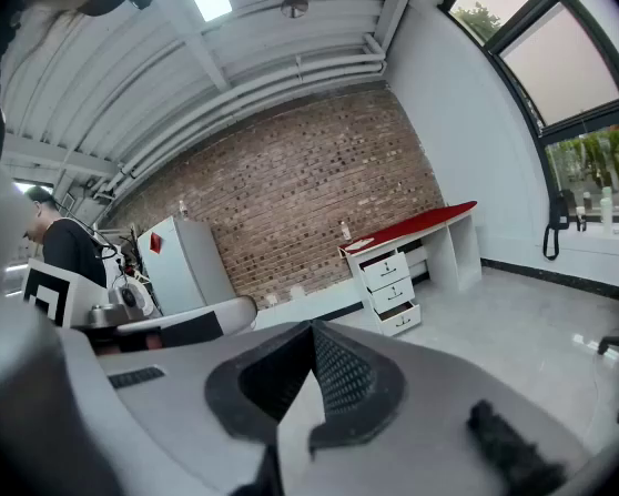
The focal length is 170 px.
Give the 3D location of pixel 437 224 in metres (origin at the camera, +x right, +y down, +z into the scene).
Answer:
(0.952, -0.164, 1.053)

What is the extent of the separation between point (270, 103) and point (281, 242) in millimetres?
1646

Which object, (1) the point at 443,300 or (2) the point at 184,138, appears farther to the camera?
(2) the point at 184,138

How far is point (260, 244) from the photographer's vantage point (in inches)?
70.21

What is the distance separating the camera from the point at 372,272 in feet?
3.488

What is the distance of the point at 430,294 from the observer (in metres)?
1.419

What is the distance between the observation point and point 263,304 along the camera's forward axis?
6.086 ft

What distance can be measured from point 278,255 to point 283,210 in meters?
0.492

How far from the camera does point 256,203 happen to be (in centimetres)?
173.7

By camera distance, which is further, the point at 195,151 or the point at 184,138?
the point at 195,151

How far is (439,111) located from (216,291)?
2.877 m

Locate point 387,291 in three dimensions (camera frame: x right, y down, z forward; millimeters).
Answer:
(541, 305, 1085)

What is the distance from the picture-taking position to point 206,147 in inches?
65.99

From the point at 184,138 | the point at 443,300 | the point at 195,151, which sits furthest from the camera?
the point at 195,151

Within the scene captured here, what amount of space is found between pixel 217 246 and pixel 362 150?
1.977 metres

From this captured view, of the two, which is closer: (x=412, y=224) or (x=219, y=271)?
(x=412, y=224)

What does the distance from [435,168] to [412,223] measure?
941mm

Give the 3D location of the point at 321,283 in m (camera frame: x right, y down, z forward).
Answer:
(0.127, 0.390, 1.813)

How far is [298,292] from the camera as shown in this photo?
1.829 metres

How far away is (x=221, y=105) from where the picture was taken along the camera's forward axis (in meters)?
1.323

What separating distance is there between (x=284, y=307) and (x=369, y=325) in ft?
3.081

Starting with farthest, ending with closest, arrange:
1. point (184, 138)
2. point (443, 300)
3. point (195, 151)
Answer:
point (195, 151) → point (184, 138) → point (443, 300)

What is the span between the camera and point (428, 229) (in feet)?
3.767
